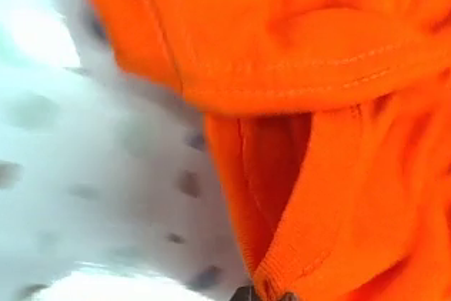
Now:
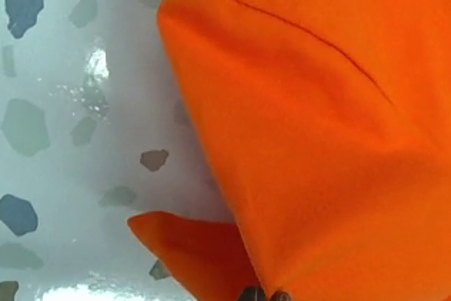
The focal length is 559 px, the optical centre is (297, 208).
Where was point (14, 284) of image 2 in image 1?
out of view
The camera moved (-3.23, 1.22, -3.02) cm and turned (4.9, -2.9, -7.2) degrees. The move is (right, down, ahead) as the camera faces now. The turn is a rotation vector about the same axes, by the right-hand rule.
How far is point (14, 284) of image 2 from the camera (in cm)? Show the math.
In image 1: out of view, so can't triangulate
Depth ≈ 20.1 cm
